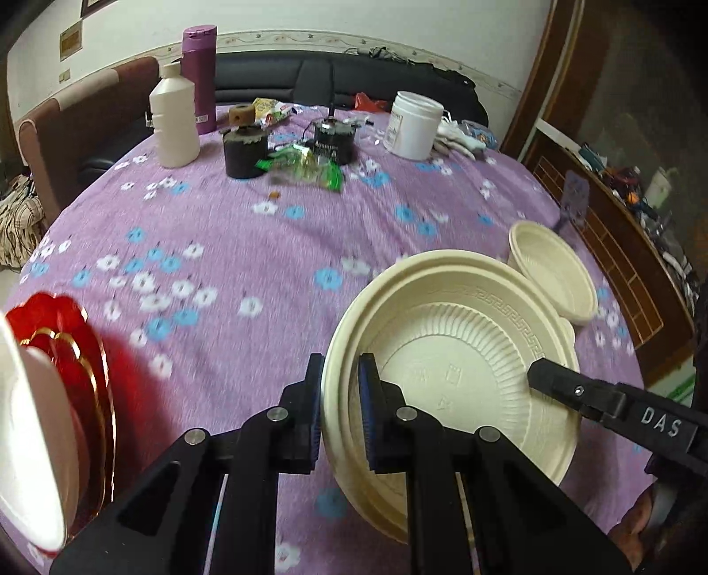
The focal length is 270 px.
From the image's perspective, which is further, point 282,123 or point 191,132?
point 282,123

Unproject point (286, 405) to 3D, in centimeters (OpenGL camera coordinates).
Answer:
(-1.8, -3.9, -8.6)

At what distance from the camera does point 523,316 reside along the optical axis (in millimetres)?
137

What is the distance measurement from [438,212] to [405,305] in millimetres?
228

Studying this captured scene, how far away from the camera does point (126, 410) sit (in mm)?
133

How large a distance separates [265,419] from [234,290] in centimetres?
15.6

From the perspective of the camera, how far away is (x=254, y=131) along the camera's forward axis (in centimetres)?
29.7

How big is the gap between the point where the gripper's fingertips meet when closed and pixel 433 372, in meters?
0.058

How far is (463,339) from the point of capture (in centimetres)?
15.5

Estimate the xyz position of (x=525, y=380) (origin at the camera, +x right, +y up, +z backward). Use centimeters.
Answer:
(11.4, -5.6, -13.4)

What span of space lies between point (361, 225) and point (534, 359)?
0.211 m

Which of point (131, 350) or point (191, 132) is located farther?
point (191, 132)

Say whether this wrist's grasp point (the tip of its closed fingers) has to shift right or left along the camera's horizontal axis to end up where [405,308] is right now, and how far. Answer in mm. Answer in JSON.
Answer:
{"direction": "right", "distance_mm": 34}

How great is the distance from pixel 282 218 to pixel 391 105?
1242 millimetres

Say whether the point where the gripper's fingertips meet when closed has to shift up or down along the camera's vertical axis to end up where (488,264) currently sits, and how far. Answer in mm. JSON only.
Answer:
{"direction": "up", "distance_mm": 49}

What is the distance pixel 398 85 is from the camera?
1095 mm

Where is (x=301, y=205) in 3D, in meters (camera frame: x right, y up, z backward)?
(-0.044, 0.094, -0.290)

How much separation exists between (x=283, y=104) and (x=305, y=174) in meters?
0.247

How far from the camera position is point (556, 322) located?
0.399ft

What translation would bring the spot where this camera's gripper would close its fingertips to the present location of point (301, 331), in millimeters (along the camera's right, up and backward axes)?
(-29, 4, -71)

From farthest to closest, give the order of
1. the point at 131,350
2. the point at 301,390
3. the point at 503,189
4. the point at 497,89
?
the point at 497,89 → the point at 503,189 → the point at 131,350 → the point at 301,390

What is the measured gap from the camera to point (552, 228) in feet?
1.157

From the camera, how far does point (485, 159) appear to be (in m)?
0.491

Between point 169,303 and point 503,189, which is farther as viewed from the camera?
point 503,189

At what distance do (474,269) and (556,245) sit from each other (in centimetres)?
26.1

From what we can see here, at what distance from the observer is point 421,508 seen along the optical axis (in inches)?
1.73

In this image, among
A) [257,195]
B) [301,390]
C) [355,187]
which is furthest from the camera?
[355,187]
